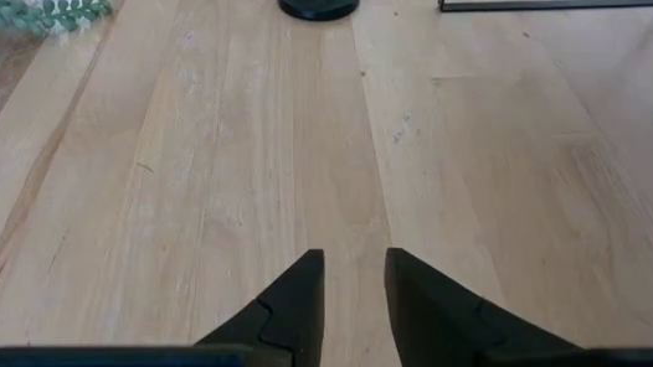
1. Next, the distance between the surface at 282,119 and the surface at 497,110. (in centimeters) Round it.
I get 14 centimeters.
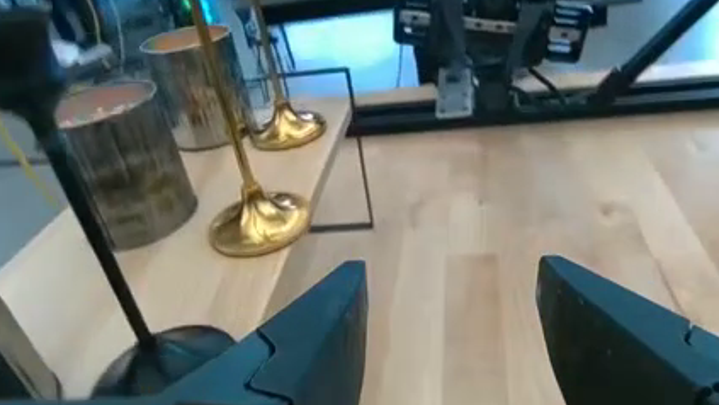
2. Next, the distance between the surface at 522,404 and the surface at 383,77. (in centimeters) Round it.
I get 73 centimeters.
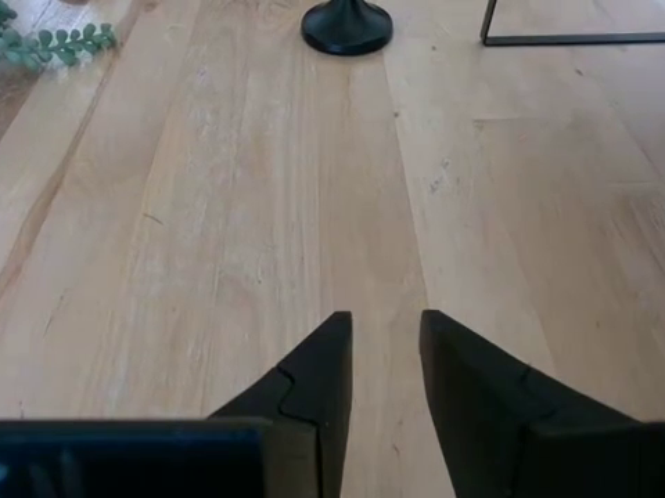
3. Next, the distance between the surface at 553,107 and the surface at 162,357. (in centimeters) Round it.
I get 27 centimeters.
